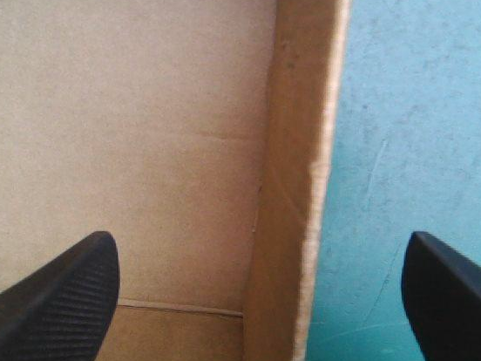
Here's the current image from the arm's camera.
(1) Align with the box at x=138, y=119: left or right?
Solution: left
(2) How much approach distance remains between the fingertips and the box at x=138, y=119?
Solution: 3.2 inches
